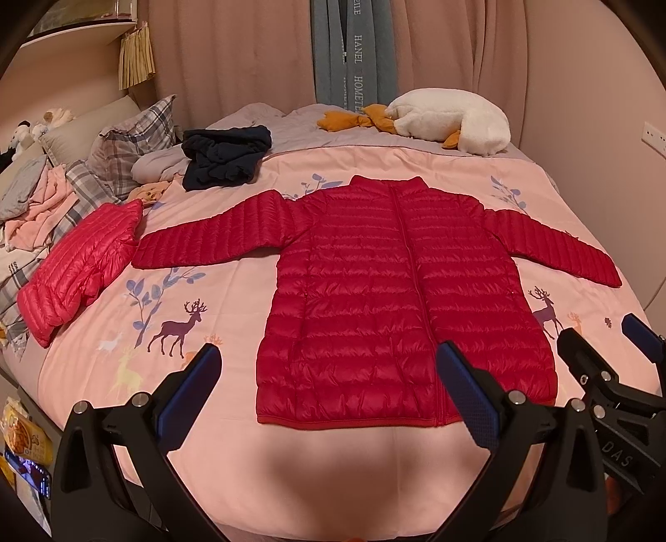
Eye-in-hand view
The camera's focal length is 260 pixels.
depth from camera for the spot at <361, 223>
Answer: 477 millimeters
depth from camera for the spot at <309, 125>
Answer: 988 millimeters
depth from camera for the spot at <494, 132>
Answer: 662 millimeters
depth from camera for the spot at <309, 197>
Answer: 550 millimeters
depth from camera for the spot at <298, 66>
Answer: 1048 millimeters
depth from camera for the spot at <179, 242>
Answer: 481 millimeters
